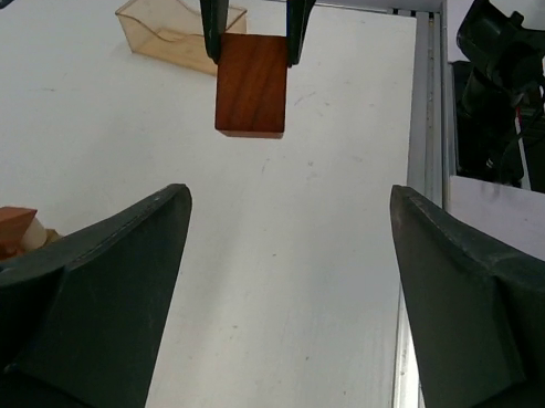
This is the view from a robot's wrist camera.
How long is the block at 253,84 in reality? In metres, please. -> about 0.044 metres
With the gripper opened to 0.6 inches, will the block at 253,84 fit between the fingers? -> no
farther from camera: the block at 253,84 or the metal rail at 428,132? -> the metal rail
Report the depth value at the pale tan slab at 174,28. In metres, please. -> about 0.654 metres
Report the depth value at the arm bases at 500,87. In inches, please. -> about 18.3 inches
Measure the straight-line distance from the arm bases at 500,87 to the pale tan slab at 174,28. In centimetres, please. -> about 46.4 centimetres
